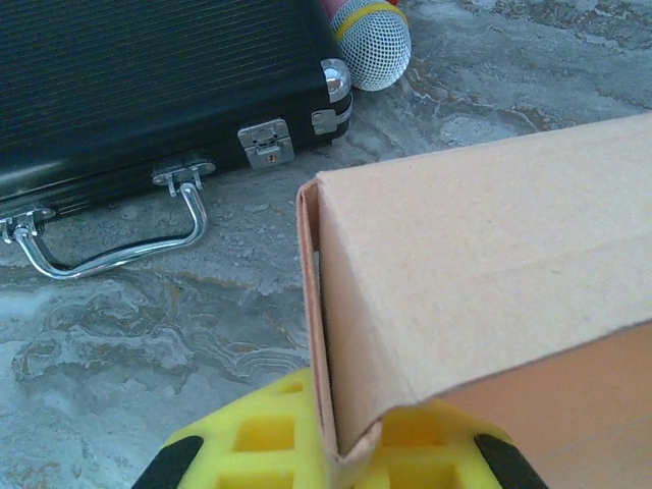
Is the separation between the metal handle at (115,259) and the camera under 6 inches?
Nope.

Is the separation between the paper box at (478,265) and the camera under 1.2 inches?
Nope.

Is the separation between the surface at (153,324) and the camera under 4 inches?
Nope.

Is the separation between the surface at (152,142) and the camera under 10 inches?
Yep.

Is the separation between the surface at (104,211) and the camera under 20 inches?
Yep.

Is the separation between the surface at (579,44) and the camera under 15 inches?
Yep.

